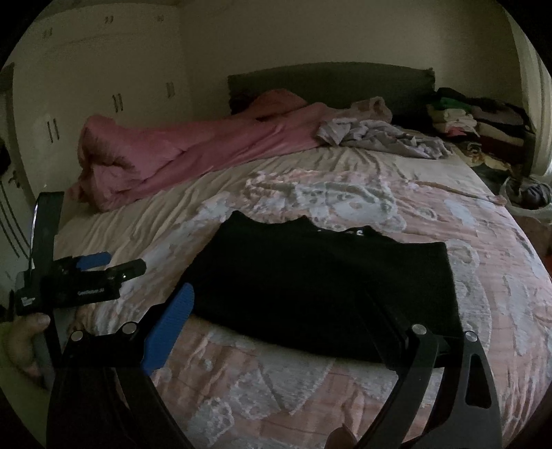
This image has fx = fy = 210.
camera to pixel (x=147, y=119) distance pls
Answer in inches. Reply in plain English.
73.4 inches or so.

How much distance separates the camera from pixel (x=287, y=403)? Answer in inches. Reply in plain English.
6.7 inches from the camera.

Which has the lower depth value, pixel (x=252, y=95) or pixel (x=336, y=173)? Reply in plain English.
Pixel (x=336, y=173) is in front.

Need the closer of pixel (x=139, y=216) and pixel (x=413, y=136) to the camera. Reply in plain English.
Pixel (x=139, y=216) is nearer.

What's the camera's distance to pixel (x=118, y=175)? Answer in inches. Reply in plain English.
I'd say 25.4 inches.

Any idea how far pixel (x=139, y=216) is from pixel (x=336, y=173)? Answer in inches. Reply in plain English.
That's roughly 26.5 inches.

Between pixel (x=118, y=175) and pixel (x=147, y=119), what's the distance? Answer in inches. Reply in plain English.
approx 70.6 inches

